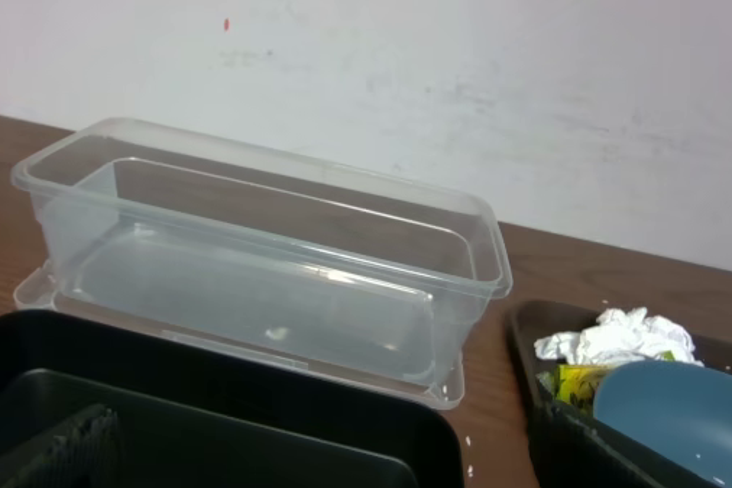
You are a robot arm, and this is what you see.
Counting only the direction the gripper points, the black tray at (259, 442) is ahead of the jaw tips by 13 centimetres.
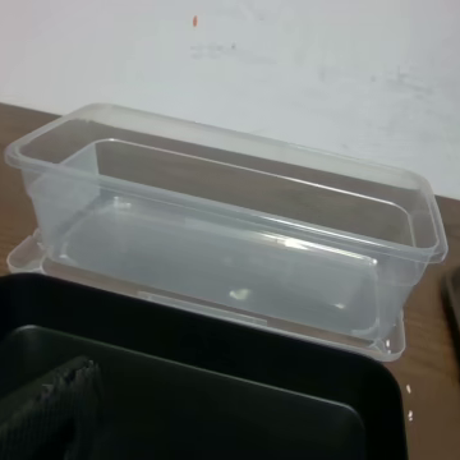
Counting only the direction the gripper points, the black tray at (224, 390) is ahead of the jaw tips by 13 centimetres.
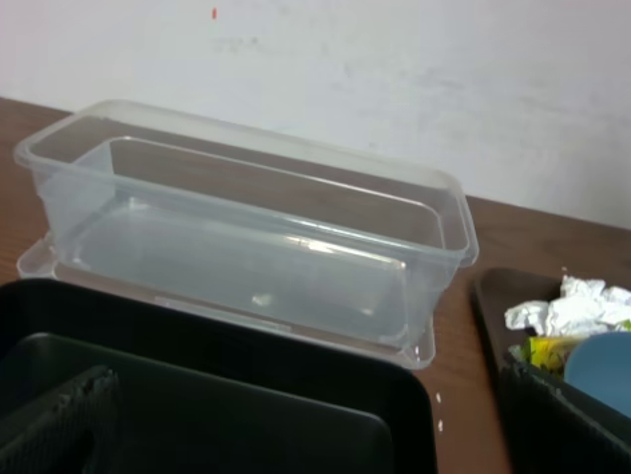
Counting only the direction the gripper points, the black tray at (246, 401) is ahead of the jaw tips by 13 centimetres.
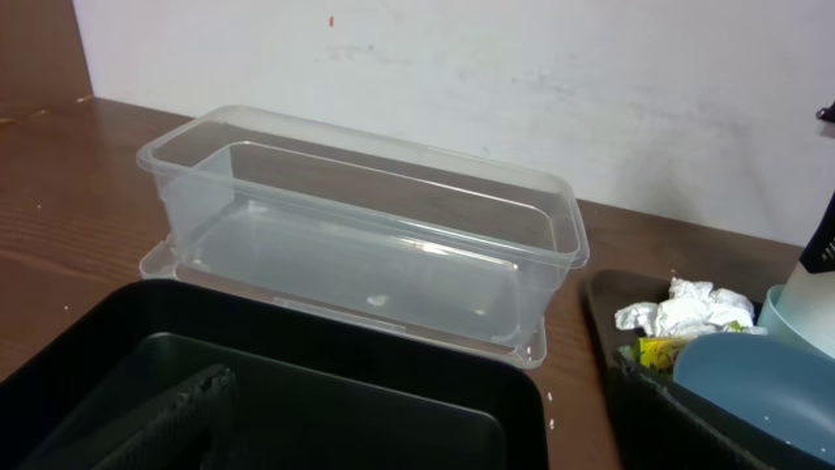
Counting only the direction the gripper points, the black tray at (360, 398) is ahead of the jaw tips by 13 centimetres.
